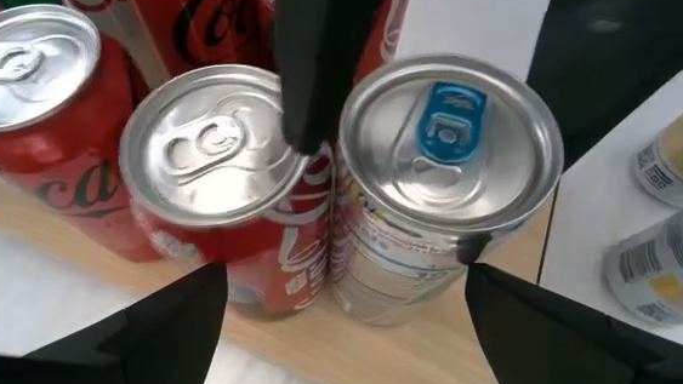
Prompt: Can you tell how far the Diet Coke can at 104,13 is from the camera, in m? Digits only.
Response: 0.215

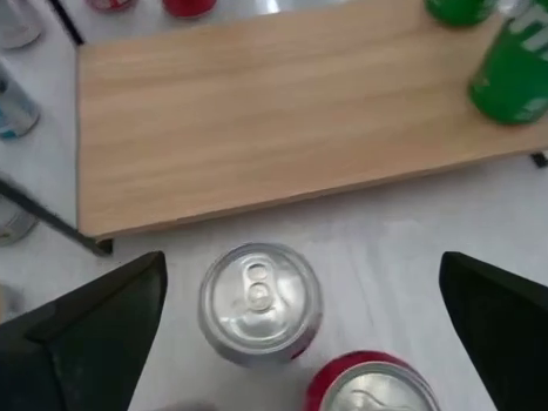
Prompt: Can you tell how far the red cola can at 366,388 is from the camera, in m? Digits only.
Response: 0.169

